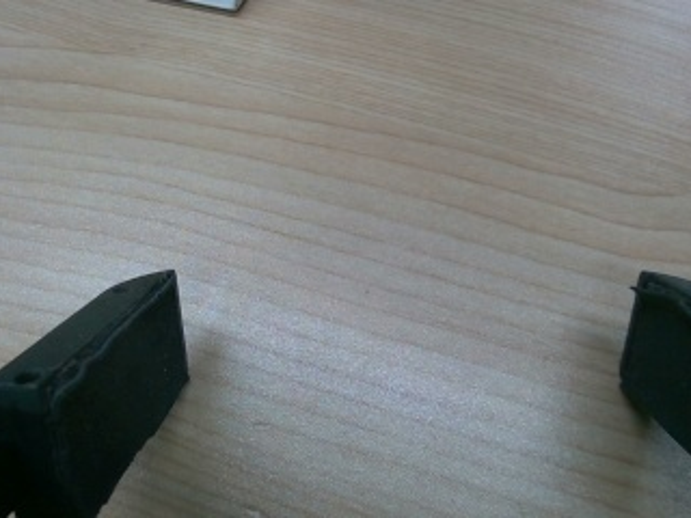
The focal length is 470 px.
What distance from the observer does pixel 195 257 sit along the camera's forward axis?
11.0 centimetres

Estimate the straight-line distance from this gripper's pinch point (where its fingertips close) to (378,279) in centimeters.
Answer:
0.8

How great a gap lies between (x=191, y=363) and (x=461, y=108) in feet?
0.313

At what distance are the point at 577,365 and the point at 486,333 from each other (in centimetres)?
2.0

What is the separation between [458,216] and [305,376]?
0.172ft

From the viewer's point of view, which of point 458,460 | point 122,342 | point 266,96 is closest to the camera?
point 122,342

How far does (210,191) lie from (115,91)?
47mm

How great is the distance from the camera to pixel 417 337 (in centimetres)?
10.0

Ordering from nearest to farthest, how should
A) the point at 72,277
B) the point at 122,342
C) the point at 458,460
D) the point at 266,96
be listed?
1. the point at 122,342
2. the point at 458,460
3. the point at 72,277
4. the point at 266,96

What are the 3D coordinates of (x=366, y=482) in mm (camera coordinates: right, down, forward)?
(4, 42, 88)

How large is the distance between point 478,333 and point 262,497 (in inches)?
2.13

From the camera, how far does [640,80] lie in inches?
5.20

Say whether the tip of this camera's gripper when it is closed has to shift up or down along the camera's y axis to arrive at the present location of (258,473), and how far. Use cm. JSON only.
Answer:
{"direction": "down", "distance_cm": 3.2}

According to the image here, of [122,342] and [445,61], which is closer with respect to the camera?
[122,342]

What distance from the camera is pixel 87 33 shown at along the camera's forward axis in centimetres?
14.7

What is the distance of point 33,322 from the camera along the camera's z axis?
0.342ft

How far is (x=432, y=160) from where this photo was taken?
0.398ft

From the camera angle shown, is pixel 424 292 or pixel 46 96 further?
pixel 46 96

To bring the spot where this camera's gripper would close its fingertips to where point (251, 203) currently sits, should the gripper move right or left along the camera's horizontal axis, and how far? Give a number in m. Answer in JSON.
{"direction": "left", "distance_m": 0.036}

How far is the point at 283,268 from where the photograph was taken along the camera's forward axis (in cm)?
10.8

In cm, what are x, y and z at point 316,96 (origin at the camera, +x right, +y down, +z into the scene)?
(-0.8, -4.6, 13.2)

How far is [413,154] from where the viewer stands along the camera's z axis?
0.402 feet

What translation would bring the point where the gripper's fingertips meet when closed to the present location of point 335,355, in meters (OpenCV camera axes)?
(-0.015, 0.012, -0.013)

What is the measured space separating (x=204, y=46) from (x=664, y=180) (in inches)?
5.30

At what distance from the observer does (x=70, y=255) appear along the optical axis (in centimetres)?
11.2

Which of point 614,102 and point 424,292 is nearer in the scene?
point 424,292

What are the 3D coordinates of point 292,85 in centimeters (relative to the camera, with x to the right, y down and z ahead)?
(-1.5, -5.0, 13.5)
